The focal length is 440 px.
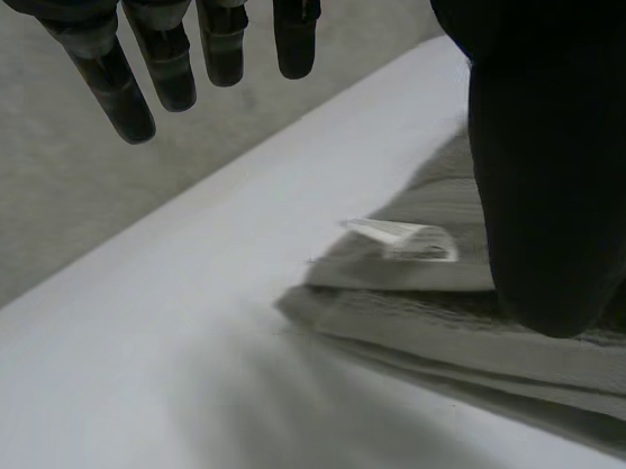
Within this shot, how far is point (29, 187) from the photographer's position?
1.937 ft

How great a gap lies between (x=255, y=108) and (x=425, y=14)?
1.539 feet

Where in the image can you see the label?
(401, 238)

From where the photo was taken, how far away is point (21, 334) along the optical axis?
0.505 m

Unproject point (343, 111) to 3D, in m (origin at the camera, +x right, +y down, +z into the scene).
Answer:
(0.051, -0.207, 0.751)

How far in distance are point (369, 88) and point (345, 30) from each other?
128 millimetres

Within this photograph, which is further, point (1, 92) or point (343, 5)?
point (343, 5)

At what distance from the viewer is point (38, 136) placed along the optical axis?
58.8 cm

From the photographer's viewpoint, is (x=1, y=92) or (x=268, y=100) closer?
(x=1, y=92)

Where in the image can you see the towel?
(581,357)

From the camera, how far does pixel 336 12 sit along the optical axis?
82.7 cm

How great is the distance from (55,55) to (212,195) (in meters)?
0.273

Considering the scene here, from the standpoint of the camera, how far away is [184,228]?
0.583 metres

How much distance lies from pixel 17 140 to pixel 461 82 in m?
0.626

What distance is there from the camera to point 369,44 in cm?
88.1

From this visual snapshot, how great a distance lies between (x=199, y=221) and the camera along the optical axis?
1.910 feet

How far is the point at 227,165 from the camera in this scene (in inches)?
29.11

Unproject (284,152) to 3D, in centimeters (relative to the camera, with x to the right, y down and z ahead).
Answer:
(-4.3, -12.8, 68.8)

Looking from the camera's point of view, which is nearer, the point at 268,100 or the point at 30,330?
the point at 30,330
